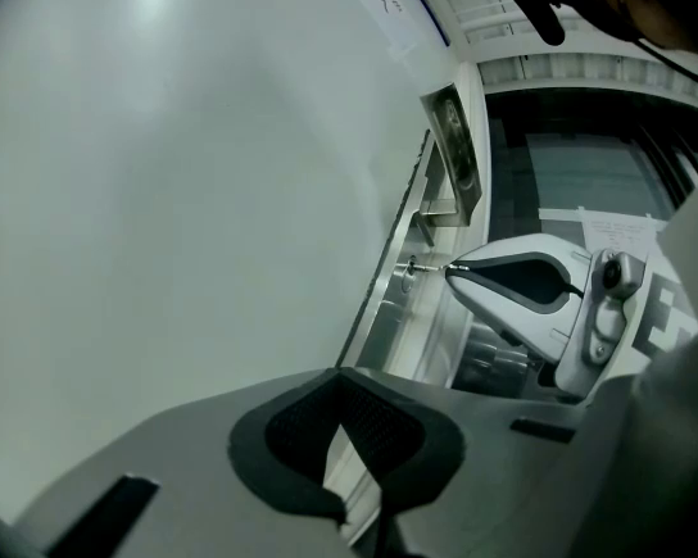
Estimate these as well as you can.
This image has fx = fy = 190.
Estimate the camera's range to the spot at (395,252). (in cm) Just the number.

17.0

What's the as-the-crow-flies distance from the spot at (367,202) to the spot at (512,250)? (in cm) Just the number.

12.3

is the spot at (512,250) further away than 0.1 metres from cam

Yes

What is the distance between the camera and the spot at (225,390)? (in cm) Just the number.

8.4

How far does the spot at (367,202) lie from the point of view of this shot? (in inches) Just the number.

5.8

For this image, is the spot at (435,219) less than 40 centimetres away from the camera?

Yes

